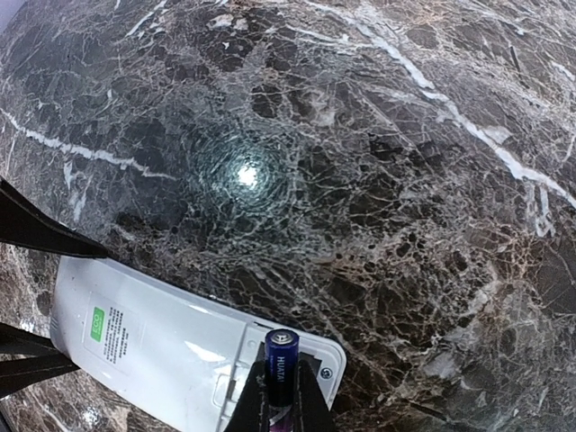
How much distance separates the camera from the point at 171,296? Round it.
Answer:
0.11 m
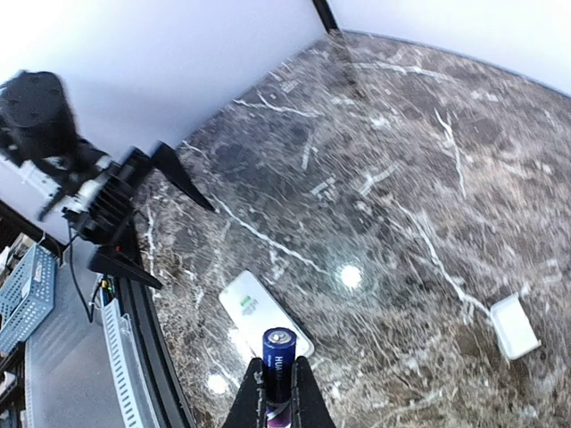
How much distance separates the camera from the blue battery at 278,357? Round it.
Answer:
0.08 m
